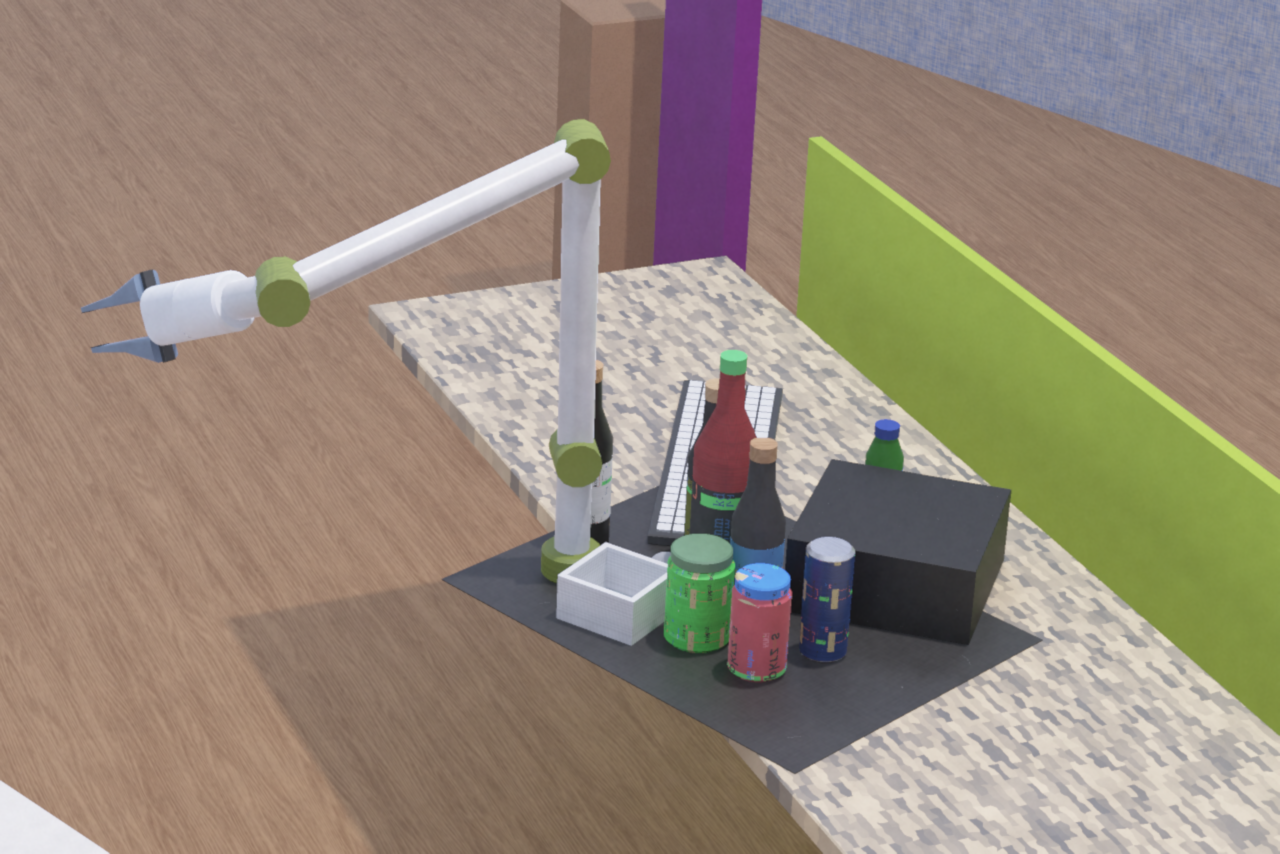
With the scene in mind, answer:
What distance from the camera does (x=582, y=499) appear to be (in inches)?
136.31

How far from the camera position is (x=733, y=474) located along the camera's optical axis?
3.385 m

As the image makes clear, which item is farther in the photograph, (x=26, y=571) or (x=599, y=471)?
(x=26, y=571)

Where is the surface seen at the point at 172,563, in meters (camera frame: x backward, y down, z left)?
(-4.810, 0.215, 0.737)

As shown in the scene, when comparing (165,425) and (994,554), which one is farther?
(165,425)

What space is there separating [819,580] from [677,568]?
0.156 m

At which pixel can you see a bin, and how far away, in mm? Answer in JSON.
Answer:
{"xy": [613, 593], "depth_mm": 3373}

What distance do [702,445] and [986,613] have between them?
1.272 ft

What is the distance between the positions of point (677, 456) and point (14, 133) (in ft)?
10.126

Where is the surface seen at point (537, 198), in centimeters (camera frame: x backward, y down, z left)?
(-624.8, -46.8, 21.0)

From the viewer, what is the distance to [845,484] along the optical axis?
354.7cm

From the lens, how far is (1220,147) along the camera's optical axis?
655.3cm

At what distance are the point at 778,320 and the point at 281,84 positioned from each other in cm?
284.6

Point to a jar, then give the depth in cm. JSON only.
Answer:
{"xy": [759, 623], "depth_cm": 328.2}

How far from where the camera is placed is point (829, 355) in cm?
409.7

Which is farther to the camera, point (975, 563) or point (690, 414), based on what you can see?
point (690, 414)

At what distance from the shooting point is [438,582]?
4.791 m

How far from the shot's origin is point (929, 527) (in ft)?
11.350

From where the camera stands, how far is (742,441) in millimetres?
3381
